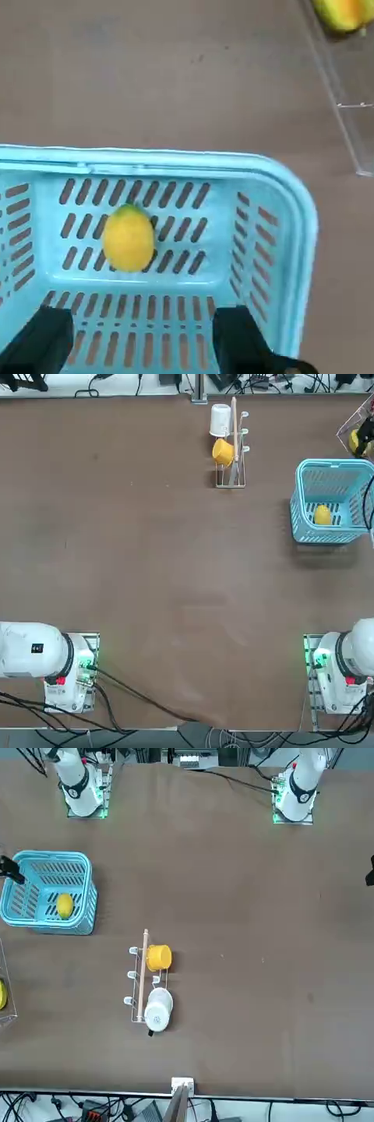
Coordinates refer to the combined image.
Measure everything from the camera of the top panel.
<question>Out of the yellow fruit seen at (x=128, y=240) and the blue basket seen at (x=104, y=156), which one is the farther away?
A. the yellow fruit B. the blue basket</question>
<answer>A</answer>
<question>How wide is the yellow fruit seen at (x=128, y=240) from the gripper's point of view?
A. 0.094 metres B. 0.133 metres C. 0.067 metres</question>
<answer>C</answer>
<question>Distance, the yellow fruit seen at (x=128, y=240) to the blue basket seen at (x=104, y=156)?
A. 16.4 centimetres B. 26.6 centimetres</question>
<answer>A</answer>
